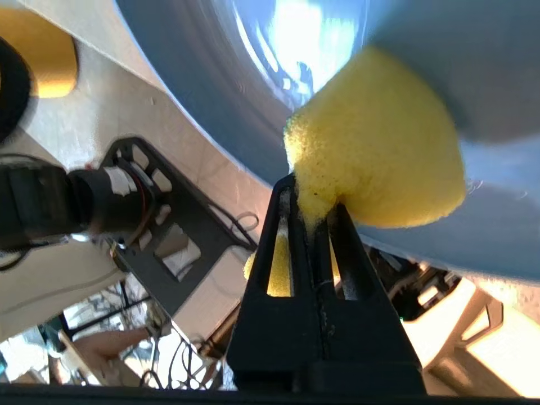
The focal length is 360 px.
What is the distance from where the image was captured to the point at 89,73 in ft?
6.35

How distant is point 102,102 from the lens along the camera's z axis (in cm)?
194.1

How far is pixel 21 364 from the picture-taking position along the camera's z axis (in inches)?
122.79

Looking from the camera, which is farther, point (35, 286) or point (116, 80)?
point (116, 80)

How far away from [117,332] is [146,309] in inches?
8.17

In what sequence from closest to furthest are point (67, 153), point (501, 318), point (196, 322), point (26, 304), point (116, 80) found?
point (196, 322), point (501, 318), point (26, 304), point (116, 80), point (67, 153)

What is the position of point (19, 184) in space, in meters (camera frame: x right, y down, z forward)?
(-0.241, -0.017, 0.345)

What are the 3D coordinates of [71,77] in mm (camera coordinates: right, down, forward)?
(-1089, -686, 1974)

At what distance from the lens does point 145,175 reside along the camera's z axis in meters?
0.47

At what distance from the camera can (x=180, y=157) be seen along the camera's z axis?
1708mm

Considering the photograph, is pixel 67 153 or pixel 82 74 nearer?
pixel 82 74

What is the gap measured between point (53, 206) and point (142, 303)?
2.03m

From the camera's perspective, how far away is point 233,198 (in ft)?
5.24

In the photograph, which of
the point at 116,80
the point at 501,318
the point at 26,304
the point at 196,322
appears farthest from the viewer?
the point at 116,80

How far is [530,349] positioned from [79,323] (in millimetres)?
2076

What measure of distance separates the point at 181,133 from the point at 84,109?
78.9cm

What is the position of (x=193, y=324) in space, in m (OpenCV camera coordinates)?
(-0.097, 0.153, 0.453)

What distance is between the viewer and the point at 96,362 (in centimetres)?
180.1

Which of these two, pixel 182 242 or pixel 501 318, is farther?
pixel 501 318

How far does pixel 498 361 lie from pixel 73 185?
130.5cm

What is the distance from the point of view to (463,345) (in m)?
0.97

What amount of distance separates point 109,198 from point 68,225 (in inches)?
2.14

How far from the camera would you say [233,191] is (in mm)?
1589
